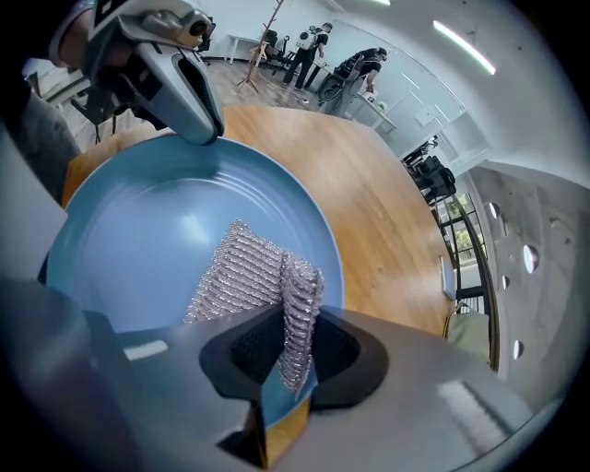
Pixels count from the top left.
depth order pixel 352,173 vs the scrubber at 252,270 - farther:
pixel 352,173
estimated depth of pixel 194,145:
4.0in
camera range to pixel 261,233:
4.9in
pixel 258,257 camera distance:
4.7in
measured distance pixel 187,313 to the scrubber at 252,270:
2.6in
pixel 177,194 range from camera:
4.1in
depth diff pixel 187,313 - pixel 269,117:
-5.0in
